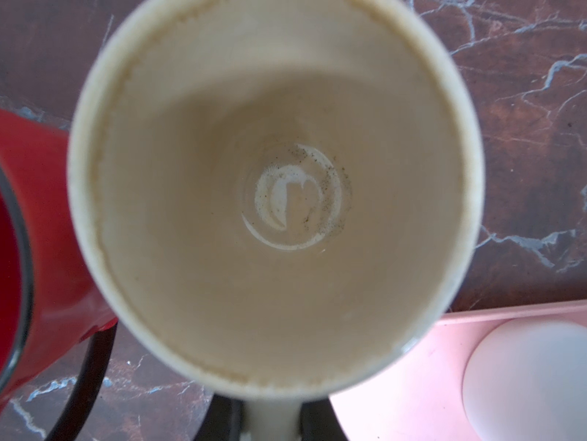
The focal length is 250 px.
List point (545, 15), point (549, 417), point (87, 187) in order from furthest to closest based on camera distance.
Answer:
point (545, 15), point (549, 417), point (87, 187)

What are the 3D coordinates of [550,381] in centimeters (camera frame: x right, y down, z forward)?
(11.6, 6.8, 11.9)

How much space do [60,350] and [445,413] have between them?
0.19 meters

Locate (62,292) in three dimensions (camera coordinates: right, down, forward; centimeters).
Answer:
(-6.2, 1.8, 6.3)

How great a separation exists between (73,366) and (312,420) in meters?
0.17

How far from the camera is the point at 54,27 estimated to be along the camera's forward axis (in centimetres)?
13.0

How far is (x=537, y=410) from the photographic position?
0.12 metres

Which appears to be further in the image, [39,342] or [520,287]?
[520,287]

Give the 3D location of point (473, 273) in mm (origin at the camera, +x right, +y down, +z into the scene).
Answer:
(102, 28, 147)

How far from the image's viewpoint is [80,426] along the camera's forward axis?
98mm

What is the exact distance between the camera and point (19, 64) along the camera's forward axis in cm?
13.0

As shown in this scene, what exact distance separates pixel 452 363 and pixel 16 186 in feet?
0.66

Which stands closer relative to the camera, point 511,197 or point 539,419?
point 539,419

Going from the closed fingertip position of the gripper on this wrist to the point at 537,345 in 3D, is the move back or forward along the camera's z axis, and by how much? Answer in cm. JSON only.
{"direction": "forward", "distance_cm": 3.7}

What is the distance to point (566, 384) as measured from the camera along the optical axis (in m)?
0.12

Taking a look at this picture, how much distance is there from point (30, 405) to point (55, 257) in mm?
167

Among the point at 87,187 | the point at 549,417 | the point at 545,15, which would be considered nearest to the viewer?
the point at 87,187

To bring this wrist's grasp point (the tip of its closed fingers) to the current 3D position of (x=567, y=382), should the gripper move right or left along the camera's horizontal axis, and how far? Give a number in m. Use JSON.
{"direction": "right", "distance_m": 0.126}

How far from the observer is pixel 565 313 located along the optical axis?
0.474ft

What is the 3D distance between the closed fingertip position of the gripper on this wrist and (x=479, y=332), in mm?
123

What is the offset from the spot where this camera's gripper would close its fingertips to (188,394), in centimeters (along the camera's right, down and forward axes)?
(-5.8, 4.9, 5.4)

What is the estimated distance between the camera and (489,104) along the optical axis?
140 millimetres

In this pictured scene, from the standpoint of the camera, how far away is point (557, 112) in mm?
142

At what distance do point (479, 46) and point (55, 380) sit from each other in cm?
30.5

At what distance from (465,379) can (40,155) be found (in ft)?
0.71

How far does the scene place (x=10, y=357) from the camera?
5.6 centimetres
